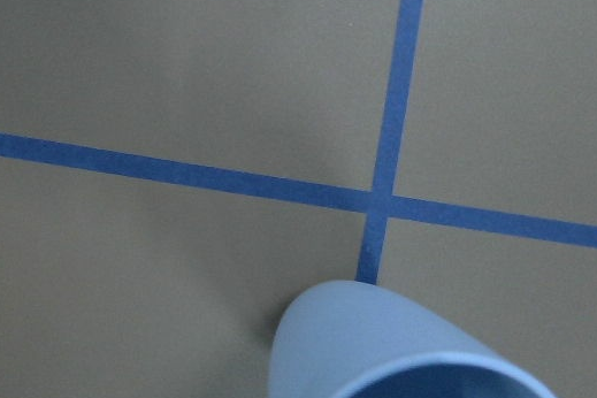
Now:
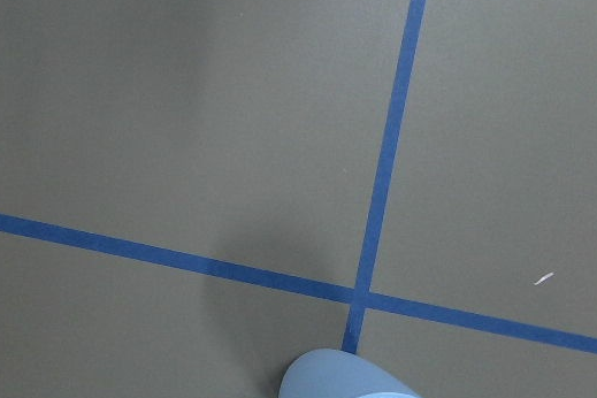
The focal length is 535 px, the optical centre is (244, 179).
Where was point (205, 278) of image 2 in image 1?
[164, 189]
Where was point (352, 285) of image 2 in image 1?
[368, 188]
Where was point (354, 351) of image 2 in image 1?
[375, 277]
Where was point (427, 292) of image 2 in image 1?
[473, 192]
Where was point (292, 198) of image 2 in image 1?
[279, 71]
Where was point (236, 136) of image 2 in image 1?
out of view
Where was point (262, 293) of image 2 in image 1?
[245, 205]
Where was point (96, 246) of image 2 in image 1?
[9, 152]
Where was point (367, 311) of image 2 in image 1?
[390, 221]
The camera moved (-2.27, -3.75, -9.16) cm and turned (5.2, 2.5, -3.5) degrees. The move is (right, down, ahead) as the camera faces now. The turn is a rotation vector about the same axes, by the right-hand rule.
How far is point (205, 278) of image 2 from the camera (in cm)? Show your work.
In image 1: (164, 189)
Lens distortion: small
Without the rotation = (164, 189) rotated by (-5.2, -2.5, 3.5) degrees = (137, 232)
Disparity in x = 137 - 205 = -68 px
Pixels from centre = 137 - 244 = -107 px
Depth = (focal length * move right - pixels from centre * move ahead) / disparity = (535 * (-2.27) - (-107) * (-9.16)) / (-68) = (-1214.45 - 980.12) / (-68) = -2194.57 / (-68) = 32.3 cm
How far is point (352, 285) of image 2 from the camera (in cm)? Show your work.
In image 1: (368, 188)
Lens distortion: small
Without the rotation = (368, 188) rotated by (-5.2, -2.5, 3.5) degrees = (342, 243)
Disparity in y = 243 - 285 = -42 px
Pixels from centre = 243 - 179 = 64 px
Depth = (focal length * move down - pixels from centre * move ahead) / disparity = (535 * (-3.75) - 64 * (-9.16)) / (-42) = (-2006.25 - (-586.24)) / (-42) = -1420.01 / (-42) = 33.8 cm
